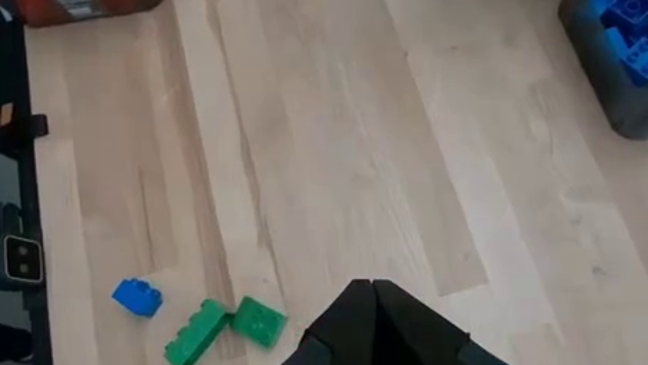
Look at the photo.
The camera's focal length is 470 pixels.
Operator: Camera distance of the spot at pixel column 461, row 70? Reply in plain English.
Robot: The camera is 49.9 cm from the spot at pixel column 461, row 70.
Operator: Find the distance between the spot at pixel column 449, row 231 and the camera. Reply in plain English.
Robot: Approximately 44.2 cm.
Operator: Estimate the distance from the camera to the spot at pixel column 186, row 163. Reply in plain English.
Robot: I'd estimate 49.2 cm.
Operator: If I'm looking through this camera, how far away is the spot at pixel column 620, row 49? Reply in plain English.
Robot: Close to 44.2 cm.
